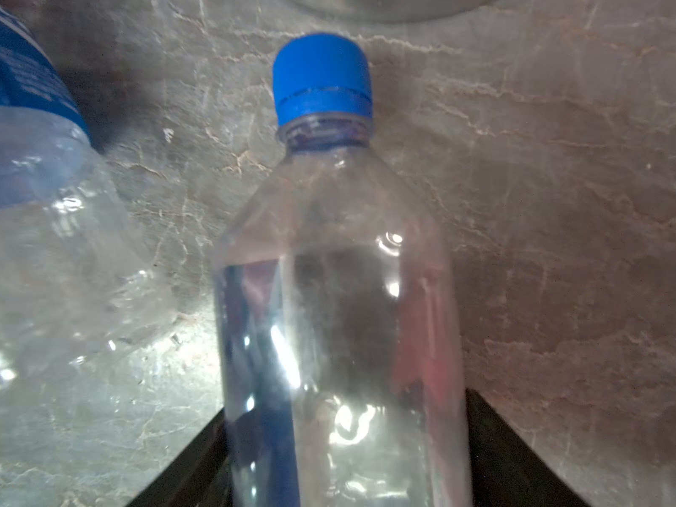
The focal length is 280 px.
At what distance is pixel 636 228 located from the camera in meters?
0.115

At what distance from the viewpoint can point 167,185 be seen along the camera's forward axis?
0.419ft

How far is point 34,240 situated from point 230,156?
9.5 centimetres

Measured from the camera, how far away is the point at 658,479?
119 millimetres

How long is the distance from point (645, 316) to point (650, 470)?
63 millimetres

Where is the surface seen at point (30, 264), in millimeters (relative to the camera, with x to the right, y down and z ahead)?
(-136, 4, 133)

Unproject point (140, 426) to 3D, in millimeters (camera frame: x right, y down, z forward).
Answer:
(-87, 72, 133)

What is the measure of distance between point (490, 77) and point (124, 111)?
159mm

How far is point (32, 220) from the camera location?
13.2 cm

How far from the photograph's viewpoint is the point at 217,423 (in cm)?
8.2

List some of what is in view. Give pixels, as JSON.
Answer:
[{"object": "blue-capped bottle", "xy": [336, 263]}]

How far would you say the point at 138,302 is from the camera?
0.131 metres

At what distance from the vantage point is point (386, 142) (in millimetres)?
120

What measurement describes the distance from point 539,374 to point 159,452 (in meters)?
0.170

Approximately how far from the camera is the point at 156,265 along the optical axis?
5.10 inches
